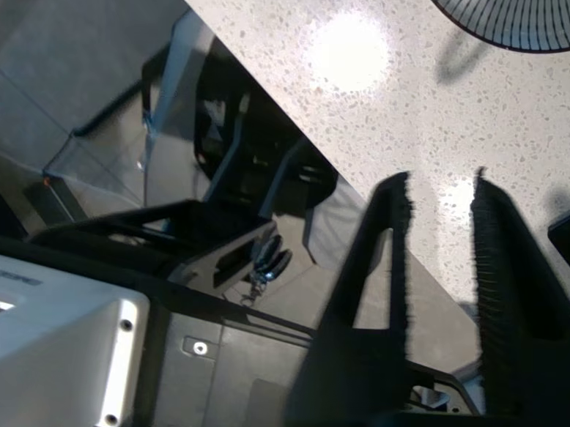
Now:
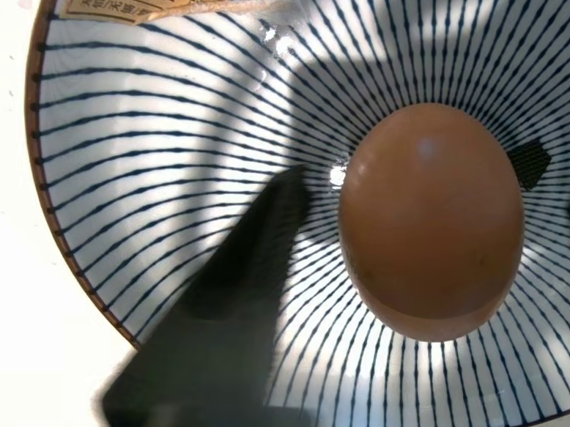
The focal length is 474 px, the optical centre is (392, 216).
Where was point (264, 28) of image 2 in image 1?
out of view
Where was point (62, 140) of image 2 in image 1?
out of view
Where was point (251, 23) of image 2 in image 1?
out of view
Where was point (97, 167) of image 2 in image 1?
out of view
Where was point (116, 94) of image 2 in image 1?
out of view
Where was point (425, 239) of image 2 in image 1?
out of view
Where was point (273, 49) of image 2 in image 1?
out of view
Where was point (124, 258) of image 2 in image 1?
out of view
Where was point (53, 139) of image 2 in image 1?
out of view
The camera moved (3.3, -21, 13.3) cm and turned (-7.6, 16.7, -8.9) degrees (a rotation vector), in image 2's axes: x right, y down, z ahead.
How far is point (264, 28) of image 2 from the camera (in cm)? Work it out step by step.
Same point in image 1: out of view, so can't triangulate
Depth ~ 10.3 cm
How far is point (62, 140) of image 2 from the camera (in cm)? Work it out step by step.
Same point in image 1: out of view, so can't triangulate
Depth ~ 9.7 cm
